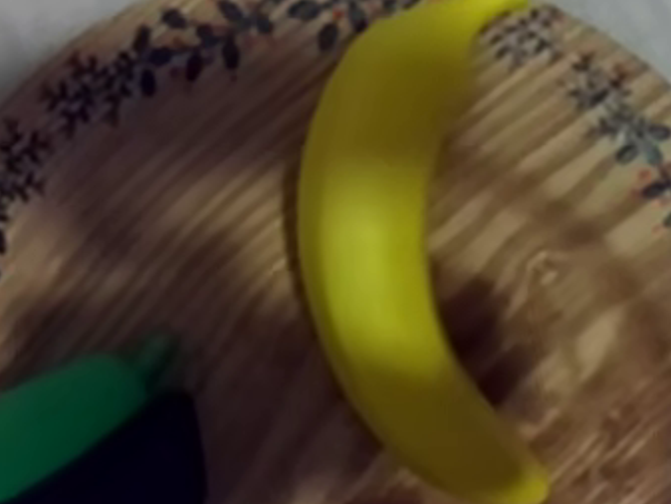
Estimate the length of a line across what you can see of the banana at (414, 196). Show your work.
Actual size ≈ 13.3 cm
Opposite edges: (406, 9), (427, 482)
Size in the image = √((427 - 406)² + (482 - 9)²) = 473 px
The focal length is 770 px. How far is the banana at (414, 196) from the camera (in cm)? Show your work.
Distance = focal length · actual size / size in the image = 770 · 13.3 / 473 = 21.7 cm
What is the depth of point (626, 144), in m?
0.238
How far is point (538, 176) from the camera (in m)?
0.237
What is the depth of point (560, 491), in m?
0.252
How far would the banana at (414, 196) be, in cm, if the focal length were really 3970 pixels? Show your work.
Distance = focal length · actual size / size in the image = 3970 · 13.3 / 473 = 111.6 cm
